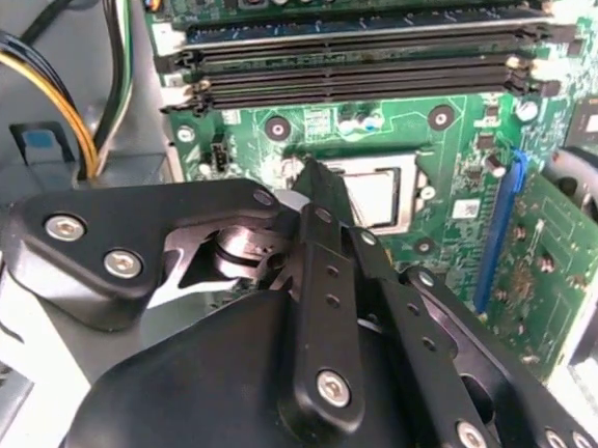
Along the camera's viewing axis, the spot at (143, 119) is 19.8 centimeters out.
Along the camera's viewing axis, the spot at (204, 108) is 17.1 centimeters out.
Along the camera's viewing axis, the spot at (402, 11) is 15.7 centimeters out.
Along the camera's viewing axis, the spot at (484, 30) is 16.2 centimeters out.
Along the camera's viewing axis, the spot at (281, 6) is 15.7 centimeters out.
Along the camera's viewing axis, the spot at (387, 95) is 17.8 centimeters out.
